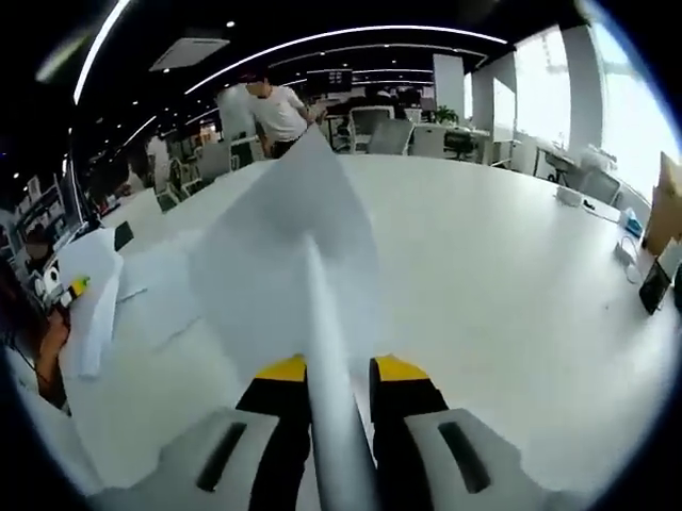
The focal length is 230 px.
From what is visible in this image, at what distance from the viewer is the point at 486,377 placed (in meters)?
0.151

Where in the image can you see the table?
(501,287)

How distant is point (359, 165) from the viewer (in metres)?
0.723

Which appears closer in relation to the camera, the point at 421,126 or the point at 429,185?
the point at 429,185

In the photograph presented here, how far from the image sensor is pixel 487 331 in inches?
7.45

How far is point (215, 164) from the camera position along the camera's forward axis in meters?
2.007

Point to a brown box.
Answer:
(666, 202)

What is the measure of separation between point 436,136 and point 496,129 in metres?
1.189

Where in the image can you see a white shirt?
[279, 106]

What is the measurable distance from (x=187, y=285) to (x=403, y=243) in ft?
1.140

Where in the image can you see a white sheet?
(288, 234)

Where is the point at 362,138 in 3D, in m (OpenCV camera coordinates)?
(0.199, -1.117, 1.877)

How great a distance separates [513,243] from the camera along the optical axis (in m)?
0.303

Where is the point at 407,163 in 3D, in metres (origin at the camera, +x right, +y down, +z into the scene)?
(0.233, -0.336, 0.719)

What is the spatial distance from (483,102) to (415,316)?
6.062 m

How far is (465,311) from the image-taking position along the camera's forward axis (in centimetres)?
21.5

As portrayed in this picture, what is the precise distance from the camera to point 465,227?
35.2 cm

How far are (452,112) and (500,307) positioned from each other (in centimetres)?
342.2

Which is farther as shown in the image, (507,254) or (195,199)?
(195,199)

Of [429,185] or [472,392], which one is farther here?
[429,185]

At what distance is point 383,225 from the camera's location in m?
0.378
